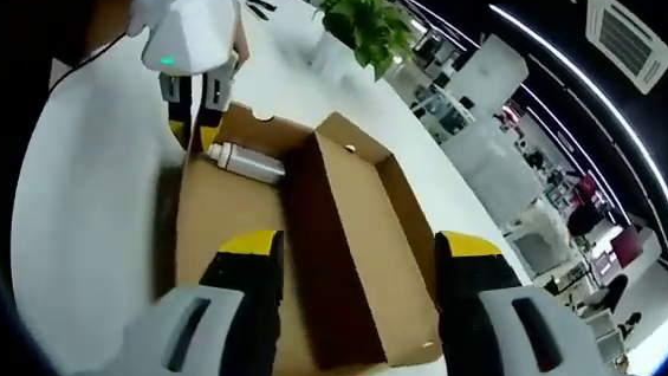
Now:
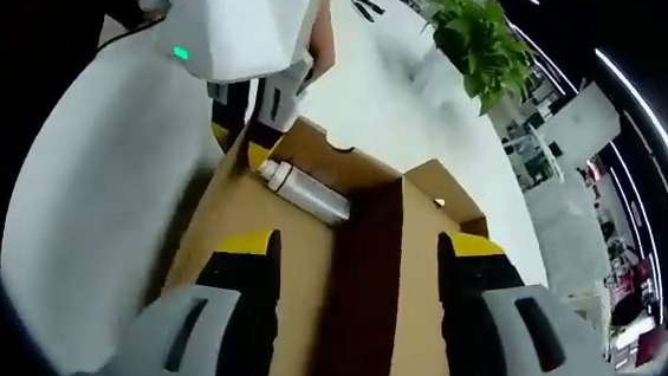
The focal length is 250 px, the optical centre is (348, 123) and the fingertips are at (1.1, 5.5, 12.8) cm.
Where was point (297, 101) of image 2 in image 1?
[231, 85]
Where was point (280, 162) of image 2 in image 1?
[222, 143]
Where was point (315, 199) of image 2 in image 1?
[256, 164]
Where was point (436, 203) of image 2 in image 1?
[348, 149]
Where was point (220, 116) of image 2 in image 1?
[175, 113]
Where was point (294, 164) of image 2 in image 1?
[233, 142]
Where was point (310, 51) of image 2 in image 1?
[234, 49]
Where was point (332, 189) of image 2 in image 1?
[267, 155]
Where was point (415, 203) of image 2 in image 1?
[331, 150]
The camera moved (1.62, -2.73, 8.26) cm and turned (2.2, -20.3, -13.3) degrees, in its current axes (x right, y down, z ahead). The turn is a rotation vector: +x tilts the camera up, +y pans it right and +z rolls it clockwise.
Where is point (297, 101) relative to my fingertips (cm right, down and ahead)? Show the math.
Same point in image 1: (231, 85)
Lens distortion: too large to triangulate
Depth by eye: about 17.4 cm
Right of the camera = (x - centre x) * depth / focal length = (297 - 348) * 17.4 / 250 = -3.5 cm
Down from the camera = (y - centre y) * depth / focal length = (101 - 123) * 17.4 / 250 = -1.5 cm
Offset = (right, down, depth) - fingertips = (-3.5, -1.5, 17.4) - (1.1, 5.5, 12.8) = (-4.6, -7.0, 4.6) cm
Between the fingers? no
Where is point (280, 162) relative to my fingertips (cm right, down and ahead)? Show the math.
Same point in image 1: (222, 143)
Lens distortion: too large to triangulate
Depth by eye: about 25.3 cm
Right of the camera: about -7.1 cm
Down from the camera: about 4.1 cm
Offset = (right, down, depth) - fingertips = (-7.1, 4.1, 25.3) - (1.1, 5.5, 12.8) = (-8.2, -1.4, 12.5) cm
Between the fingers? no
